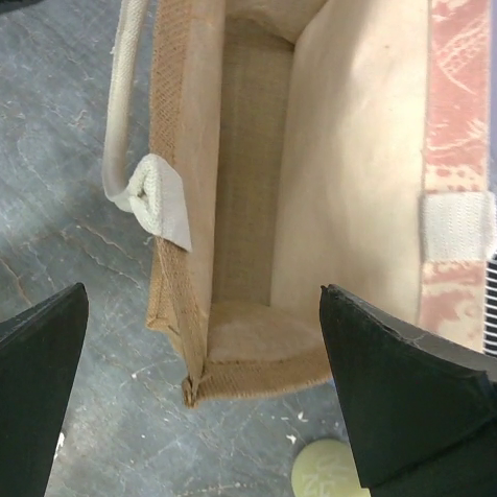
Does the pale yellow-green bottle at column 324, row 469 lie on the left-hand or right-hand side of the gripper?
Right.
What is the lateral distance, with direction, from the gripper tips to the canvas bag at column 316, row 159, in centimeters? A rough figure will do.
Right 9 cm.
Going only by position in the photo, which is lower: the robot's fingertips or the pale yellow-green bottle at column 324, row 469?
The pale yellow-green bottle at column 324, row 469.
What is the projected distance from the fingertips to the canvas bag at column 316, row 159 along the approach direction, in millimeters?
Roughly 174 mm.
